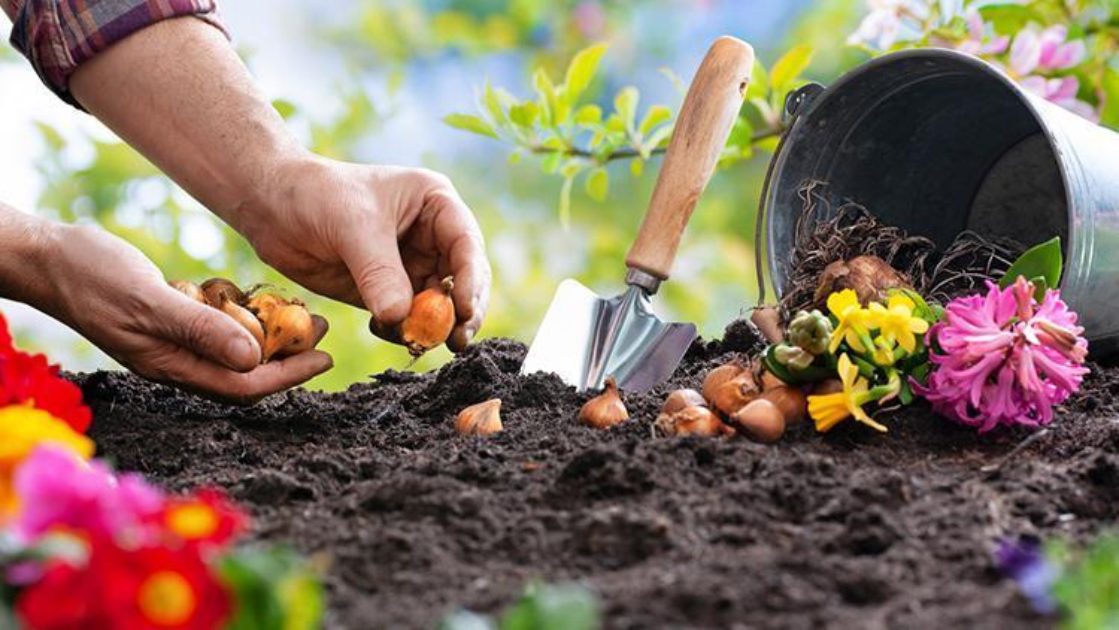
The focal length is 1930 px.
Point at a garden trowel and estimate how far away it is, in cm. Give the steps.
Pixel: (649, 262)
Edge pixels: (581, 390), (745, 44)
Size in pixels = √((745 - 581)² + (390 - 44)²) = 383 px
Real size ≈ 24.6 cm
Distance = focal length · real size / size in pixels = 1930 · 24.6 / 383 = 124.0 cm
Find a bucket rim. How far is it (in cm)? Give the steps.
Pixel: (886, 61)
Edge pixels: (773, 166), (1057, 106)
Size in pixels = √((1057 - 773)² + (166 - 106)²) = 290 px
Real size ≈ 17.0 cm
Distance = focal length · real size / size in pixels = 1930 · 17.0 / 290 = 113.1 cm
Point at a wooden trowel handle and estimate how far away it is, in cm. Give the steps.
Pixel: (691, 154)
Edge pixels: (646, 270), (739, 41)
Size in pixels = √((739 - 646)² + (270 - 41)²) = 247 px
Real size ≈ 15.9 cm
Distance = focal length · real size / size in pixels = 1930 · 15.9 / 247 = 124.2 cm
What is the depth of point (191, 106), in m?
1.24
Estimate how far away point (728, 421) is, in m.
1.07
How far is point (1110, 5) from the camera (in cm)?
152.1
